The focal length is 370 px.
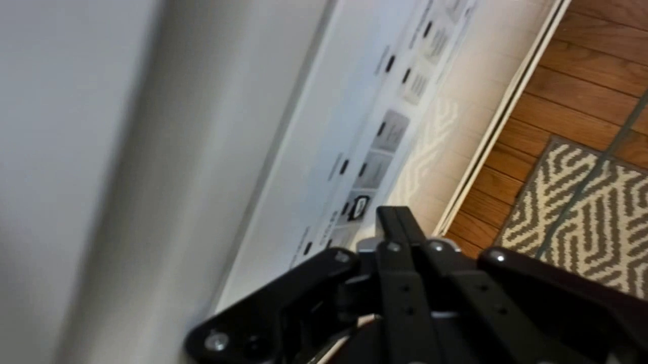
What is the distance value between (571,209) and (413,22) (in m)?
0.768

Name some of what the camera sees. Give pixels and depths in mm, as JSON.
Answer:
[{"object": "wood floor", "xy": [572, 66], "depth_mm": 742}]

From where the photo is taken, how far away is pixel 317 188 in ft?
0.463

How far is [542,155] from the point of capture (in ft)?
2.516

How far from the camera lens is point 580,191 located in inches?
28.97

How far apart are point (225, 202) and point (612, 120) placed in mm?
855

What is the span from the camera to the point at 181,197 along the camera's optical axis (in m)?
0.080

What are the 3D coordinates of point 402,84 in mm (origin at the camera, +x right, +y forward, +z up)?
(31, 153, 41)

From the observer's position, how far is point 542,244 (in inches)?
30.04

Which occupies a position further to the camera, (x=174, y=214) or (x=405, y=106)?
(x=405, y=106)

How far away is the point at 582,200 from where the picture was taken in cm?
73.4

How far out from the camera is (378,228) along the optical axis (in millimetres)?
157

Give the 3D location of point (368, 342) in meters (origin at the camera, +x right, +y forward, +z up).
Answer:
(0.010, 0.087, -0.037)

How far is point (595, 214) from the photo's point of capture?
72.5 centimetres

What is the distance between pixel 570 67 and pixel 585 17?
0.097 metres

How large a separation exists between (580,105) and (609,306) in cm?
79.6

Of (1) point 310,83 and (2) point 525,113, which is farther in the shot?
(2) point 525,113

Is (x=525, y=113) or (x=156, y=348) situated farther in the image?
(x=525, y=113)
